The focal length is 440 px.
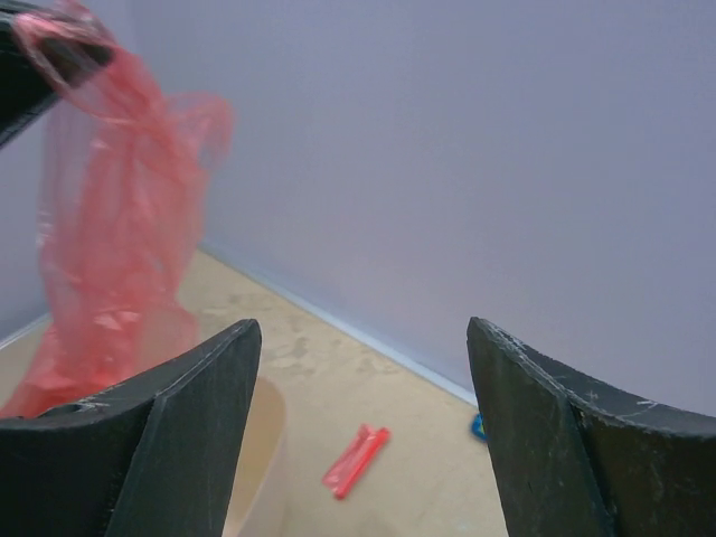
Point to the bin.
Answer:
(260, 448)

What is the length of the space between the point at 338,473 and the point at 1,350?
0.61 m

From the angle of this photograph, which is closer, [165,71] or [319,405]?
[319,405]

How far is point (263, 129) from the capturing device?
0.72 m

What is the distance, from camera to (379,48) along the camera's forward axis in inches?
21.51

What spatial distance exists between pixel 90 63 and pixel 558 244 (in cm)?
51.6

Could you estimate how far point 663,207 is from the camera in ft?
1.53

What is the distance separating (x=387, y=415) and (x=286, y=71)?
21.79 inches

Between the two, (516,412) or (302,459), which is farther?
(302,459)

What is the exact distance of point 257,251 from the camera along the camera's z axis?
0.91 meters

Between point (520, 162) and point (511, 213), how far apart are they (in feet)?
0.22

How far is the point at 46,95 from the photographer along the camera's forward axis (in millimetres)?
182

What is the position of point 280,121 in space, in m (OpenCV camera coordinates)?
(-0.137, -0.244, 0.696)

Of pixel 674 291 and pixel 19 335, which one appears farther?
pixel 19 335

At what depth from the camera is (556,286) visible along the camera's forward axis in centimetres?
58.3

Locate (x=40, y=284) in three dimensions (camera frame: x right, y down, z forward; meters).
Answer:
(-0.610, 0.017, 0.813)

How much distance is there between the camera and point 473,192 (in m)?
0.58

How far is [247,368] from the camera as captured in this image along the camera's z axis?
5.36 inches

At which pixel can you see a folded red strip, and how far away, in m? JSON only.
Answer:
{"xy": [356, 459], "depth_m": 0.654}
